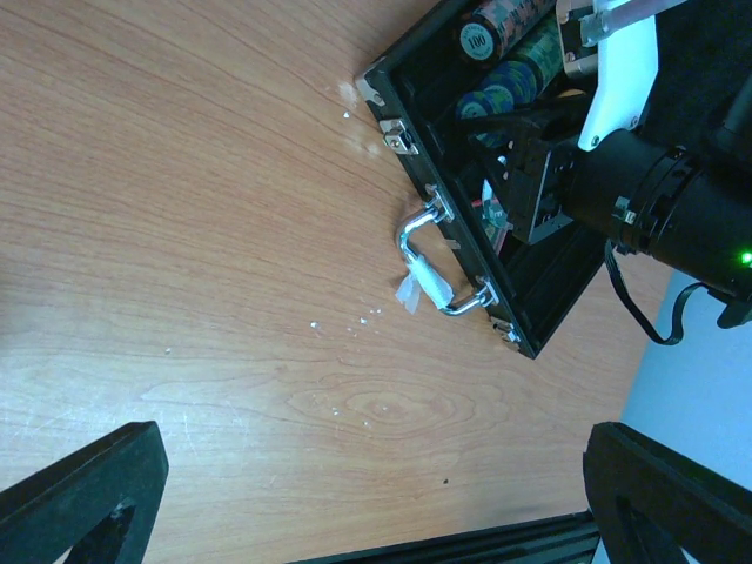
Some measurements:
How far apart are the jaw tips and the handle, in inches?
9.8 in
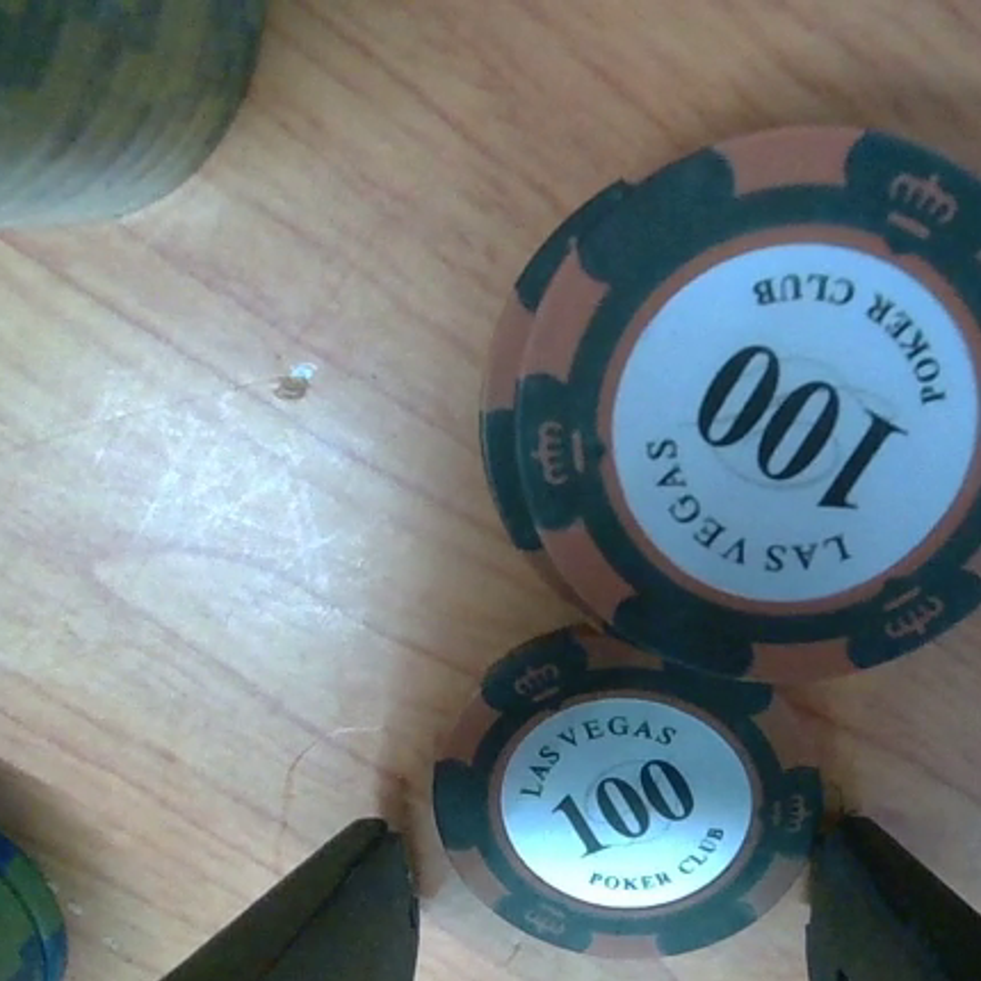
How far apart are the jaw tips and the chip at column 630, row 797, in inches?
0.4 in
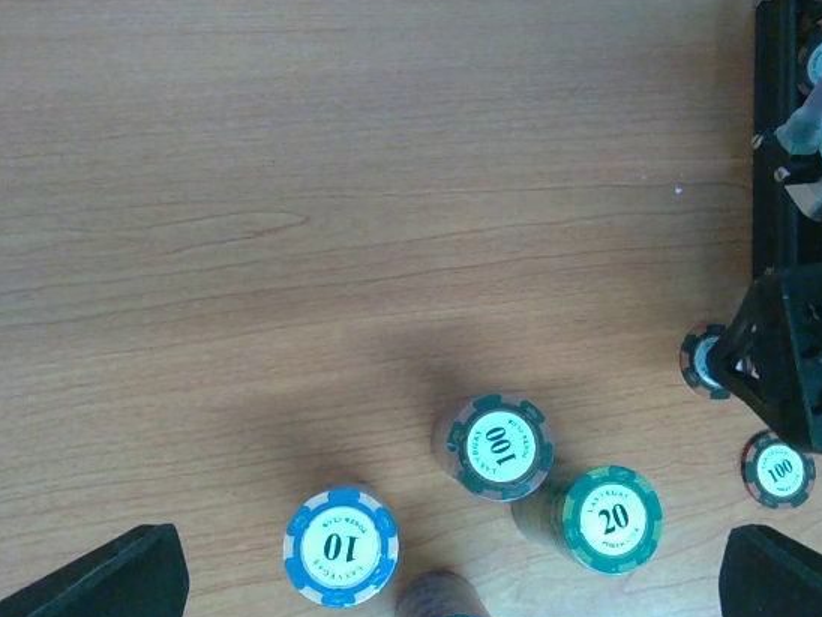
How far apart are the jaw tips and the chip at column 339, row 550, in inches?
4.7 in
